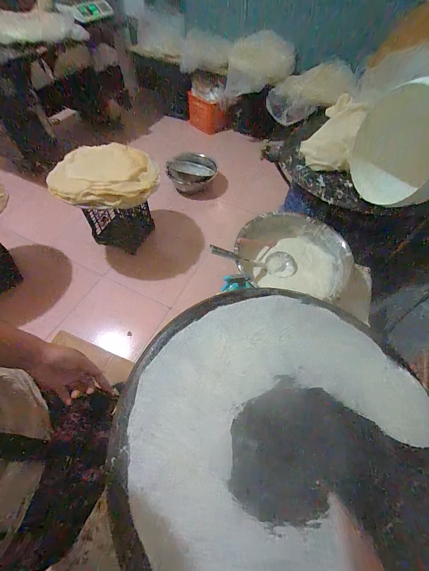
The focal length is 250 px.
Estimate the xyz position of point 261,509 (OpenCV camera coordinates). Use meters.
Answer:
(0.065, 0.307, 0.344)

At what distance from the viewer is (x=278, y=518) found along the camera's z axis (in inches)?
13.33

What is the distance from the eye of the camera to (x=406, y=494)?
353 millimetres

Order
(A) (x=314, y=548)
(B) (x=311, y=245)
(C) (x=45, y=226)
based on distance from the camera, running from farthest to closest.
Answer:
(C) (x=45, y=226) → (B) (x=311, y=245) → (A) (x=314, y=548)

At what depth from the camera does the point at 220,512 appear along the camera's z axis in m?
0.339

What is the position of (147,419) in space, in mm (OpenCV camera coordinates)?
(-108, 216, 404)

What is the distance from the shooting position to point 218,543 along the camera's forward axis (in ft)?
1.068

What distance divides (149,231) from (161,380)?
1.226 metres

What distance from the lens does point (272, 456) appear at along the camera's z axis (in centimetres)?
37.8

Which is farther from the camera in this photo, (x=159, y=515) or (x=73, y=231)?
(x=73, y=231)

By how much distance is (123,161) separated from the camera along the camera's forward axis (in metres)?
1.146

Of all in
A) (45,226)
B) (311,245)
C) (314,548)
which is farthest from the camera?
(45,226)

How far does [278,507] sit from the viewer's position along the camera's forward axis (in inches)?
13.60

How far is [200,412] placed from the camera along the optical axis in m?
0.409

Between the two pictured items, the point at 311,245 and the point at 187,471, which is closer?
the point at 187,471

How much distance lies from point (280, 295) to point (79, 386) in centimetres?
43.0

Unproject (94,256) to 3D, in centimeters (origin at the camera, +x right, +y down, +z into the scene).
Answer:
(-73.4, -17.9, 153.6)

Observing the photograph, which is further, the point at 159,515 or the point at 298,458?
the point at 298,458

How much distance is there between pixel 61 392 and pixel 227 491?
1.081ft

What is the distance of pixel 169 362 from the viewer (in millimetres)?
453

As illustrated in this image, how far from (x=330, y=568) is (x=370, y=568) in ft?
0.165

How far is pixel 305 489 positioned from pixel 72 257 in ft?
5.185

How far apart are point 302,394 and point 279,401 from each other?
4.3 centimetres
